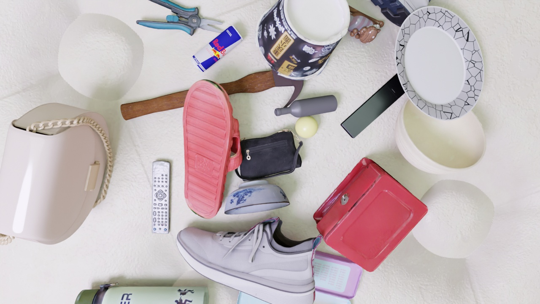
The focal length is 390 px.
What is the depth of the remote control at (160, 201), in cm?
70.8
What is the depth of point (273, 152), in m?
0.655
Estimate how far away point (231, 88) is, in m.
0.663
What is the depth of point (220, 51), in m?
0.652
